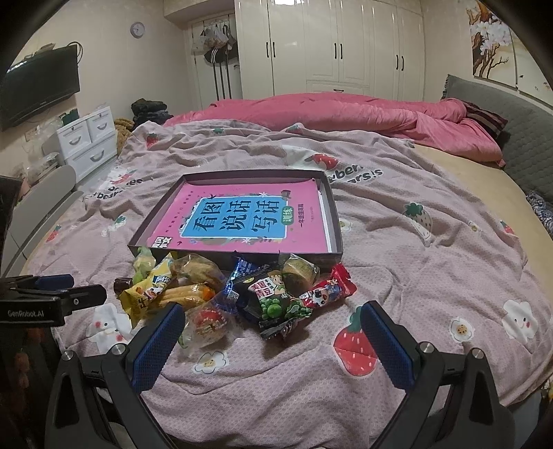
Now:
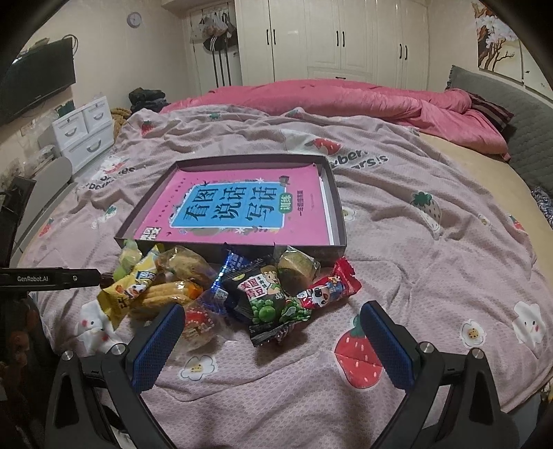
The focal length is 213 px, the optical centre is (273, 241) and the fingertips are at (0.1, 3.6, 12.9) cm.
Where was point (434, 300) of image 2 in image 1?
[424, 300]
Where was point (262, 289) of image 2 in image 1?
[269, 290]
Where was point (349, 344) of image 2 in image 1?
[346, 339]
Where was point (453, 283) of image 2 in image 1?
[442, 285]
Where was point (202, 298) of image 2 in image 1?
[215, 299]
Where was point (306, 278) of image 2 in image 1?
[307, 282]
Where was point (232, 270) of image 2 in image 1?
[242, 274]
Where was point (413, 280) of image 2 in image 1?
[404, 283]
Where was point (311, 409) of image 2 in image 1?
[314, 397]
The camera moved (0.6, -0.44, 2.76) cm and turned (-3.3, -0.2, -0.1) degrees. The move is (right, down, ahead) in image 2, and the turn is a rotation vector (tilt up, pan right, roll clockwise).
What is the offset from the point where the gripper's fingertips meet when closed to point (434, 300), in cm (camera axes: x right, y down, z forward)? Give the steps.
Same point in image 1: (424, 300)
Lens distortion: large, but it has little effect on this depth
With the camera's turn undone = (424, 300) rotated by (3.3, 0.2, 0.1) degrees = (423, 287)
Parallax in y = 287 − 300 = -13 px
Pixels from centre = 287 − 241 = 46 px
Depth = (focal length × move down − pixels from centre × move ahead) ÷ parallax = (213 × (-0.44) − 46 × 2.76) ÷ (-13) = (-93.72 − 126.96) ÷ (-13) = -220.68 ÷ (-13) = 17.0 cm
Right of the camera ≈ 17.0 cm
Down from the camera ≈ 6.2 cm
Offset = (right, down, depth) − fingertips = (17.0, 6.2, 17.0) − (0.1, 3.6, 12.9) = (16.9, 2.6, 4.1) cm
Is that point where the fingertips would close? no
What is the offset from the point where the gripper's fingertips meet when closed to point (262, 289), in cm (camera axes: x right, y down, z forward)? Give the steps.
Same point in image 1: (269, 290)
Lens distortion: small
With the camera's turn undone = (269, 290) rotated by (3.3, 0.2, 0.1) degrees = (270, 277)
Parallax in y = 277 − 289 = -12 px
Pixels from centre = 277 − 241 = 36 px
Depth = (focal length × move down − pixels from centre × move ahead) ÷ parallax = (213 × (-0.44) − 36 × 2.76) ÷ (-12) = (-93.72 − 99.36) ÷ (-12) = -193.08 ÷ (-12) = 16.1 cm
Right of the camera = (x − centre x) × depth ÷ focal length = (262 − 273) × 16.1 ÷ 213 = -0.8 cm
Down from the camera = (y − centre y) × depth ÷ focal length = (289 − 241) × 16.1 ÷ 213 = 3.6 cm
Offset = (right, down, depth) − fingertips = (-0.8, 3.6, 16.1) − (0.1, 3.6, 12.9) = (-0.9, 0.0, 3.2) cm
Is that point where the fingertips would close? no
